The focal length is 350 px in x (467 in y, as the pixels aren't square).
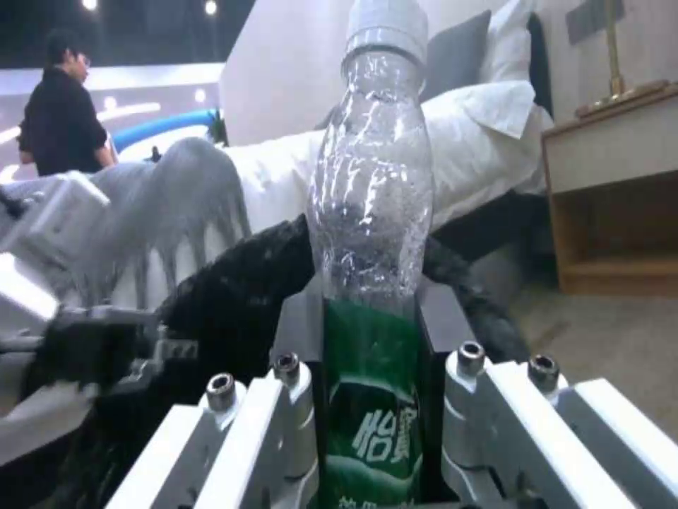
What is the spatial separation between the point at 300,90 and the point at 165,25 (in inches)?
130.05

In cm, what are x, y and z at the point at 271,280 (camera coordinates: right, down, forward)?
(-5.1, 1.7, 26.4)

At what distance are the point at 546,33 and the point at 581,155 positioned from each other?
549 mm

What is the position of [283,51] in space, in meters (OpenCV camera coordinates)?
(-0.480, -1.293, 3.009)

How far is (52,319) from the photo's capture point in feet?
0.644

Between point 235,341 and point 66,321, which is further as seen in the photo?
point 235,341

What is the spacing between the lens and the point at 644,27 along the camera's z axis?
1.178 metres

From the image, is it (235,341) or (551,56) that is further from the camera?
(551,56)

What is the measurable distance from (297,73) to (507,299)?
224.8 centimetres

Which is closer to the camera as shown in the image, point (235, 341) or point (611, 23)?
point (235, 341)

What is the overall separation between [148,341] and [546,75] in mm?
1663

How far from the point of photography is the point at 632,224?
1260mm

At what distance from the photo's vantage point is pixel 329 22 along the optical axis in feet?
7.946

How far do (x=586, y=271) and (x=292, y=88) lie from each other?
2454mm

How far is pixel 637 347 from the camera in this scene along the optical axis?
82.8cm

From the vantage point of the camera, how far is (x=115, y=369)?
20.8 centimetres

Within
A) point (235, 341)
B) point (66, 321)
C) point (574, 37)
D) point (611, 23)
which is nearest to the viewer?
point (66, 321)

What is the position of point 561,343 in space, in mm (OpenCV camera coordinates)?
(609, 191, 944)

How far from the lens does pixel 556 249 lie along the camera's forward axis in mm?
1214

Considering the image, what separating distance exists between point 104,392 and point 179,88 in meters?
5.860

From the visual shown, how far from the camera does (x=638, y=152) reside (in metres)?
0.981

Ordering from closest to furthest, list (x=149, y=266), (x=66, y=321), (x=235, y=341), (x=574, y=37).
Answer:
(x=66, y=321), (x=235, y=341), (x=149, y=266), (x=574, y=37)

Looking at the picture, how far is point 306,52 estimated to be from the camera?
2720 millimetres
